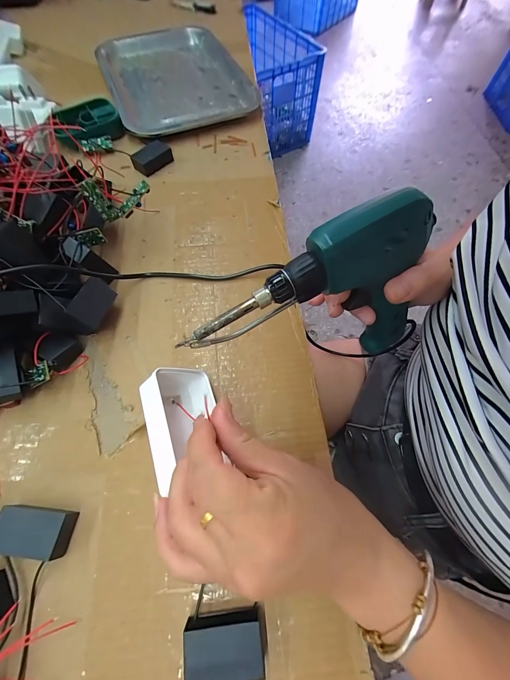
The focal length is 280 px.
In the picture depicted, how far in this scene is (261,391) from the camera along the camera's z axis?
0.254 metres

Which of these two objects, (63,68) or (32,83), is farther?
(63,68)

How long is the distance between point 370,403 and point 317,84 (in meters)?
1.943

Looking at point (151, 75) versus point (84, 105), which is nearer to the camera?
point (84, 105)

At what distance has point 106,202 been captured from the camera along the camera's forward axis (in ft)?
0.935

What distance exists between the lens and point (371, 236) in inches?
6.70

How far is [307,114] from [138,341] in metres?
1.954

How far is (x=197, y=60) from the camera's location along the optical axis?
506 mm

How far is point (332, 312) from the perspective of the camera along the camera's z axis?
0.756ft

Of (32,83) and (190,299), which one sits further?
(32,83)

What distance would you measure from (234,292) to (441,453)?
23.4 cm

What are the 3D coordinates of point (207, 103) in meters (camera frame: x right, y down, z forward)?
(-0.077, -0.381, 0.451)

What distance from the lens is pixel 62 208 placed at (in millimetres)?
278

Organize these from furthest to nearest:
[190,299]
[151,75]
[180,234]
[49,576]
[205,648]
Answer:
1. [151,75]
2. [180,234]
3. [190,299]
4. [49,576]
5. [205,648]

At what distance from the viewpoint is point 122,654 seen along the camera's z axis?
7.13 inches

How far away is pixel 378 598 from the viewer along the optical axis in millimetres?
144

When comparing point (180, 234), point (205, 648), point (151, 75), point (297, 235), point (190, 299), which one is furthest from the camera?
point (297, 235)

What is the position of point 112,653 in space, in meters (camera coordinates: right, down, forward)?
(-0.093, 0.203, 0.181)

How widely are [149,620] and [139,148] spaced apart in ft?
1.642

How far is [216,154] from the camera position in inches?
15.78

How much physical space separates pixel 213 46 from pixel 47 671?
31.69 inches

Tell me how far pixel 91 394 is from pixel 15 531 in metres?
0.104

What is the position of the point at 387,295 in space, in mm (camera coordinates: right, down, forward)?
(97, -33, 204)
